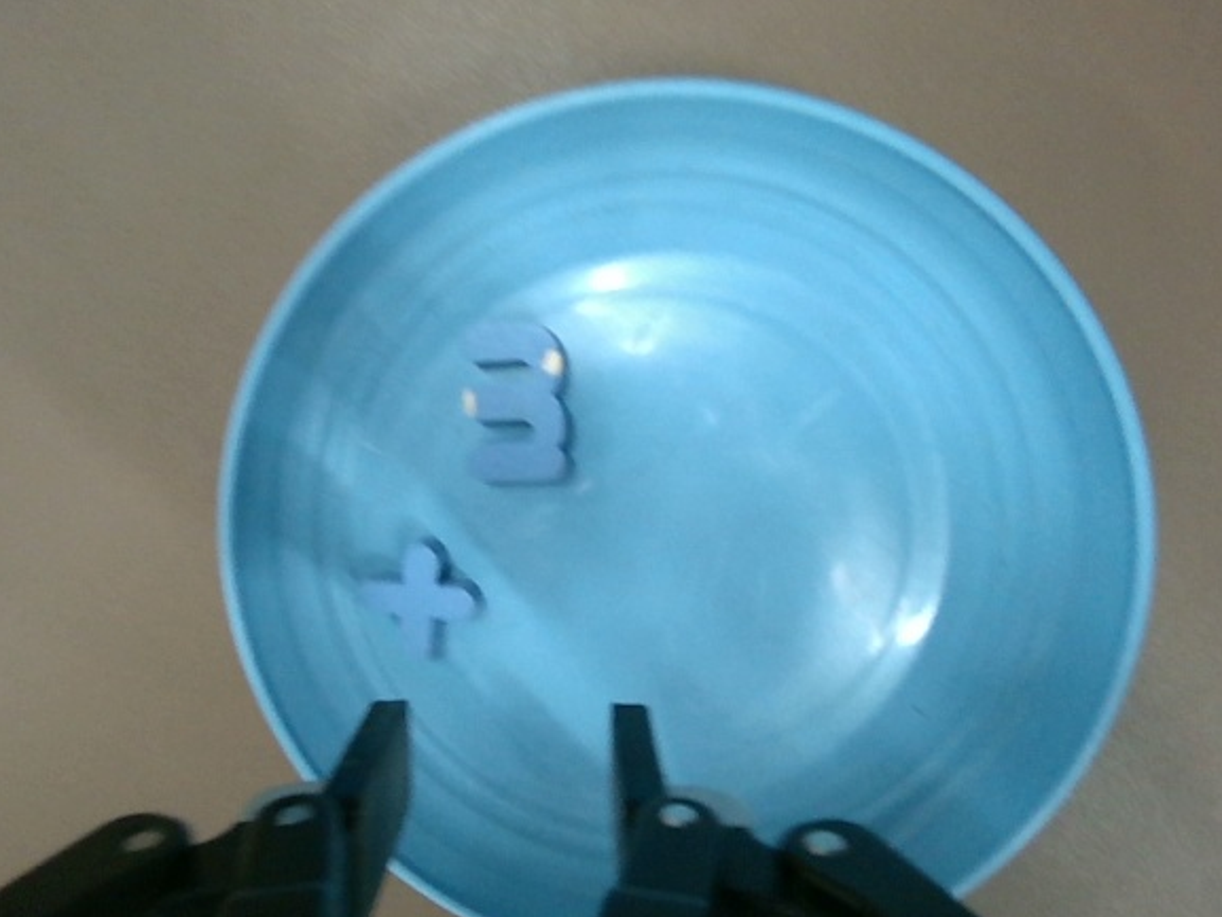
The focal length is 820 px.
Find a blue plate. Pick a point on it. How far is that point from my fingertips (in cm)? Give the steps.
Where the fingertips would meet: pixel (506, 779), depth ≈ 16.4 cm
Blue plate: pixel (975, 375), depth ≈ 17.6 cm
Ahead = object depth - fingertip depth = 17.6 - 16.4 = 1.2 cm
Right of the fingertips ≈ 10.0 cm
Down from the fingertips ≈ -8.2 cm
Straight-line distance = √(ahead² + right² + down²) = √(1.2² + 10.0² + (-8.2)²) = 13.0 cm
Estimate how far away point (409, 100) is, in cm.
19.4
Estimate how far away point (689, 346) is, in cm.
19.0
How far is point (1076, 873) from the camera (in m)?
0.20
